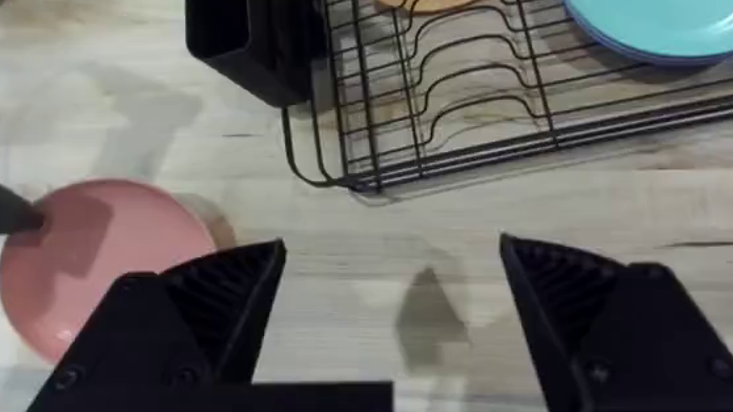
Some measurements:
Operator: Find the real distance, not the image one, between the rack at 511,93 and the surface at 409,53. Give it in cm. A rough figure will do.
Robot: about 10 cm
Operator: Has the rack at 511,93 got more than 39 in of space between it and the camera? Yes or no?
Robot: no
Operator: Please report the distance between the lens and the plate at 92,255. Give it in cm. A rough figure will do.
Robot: about 43 cm
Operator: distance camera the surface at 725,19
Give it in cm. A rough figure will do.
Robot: about 34 cm
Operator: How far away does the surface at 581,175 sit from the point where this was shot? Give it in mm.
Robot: about 378 mm
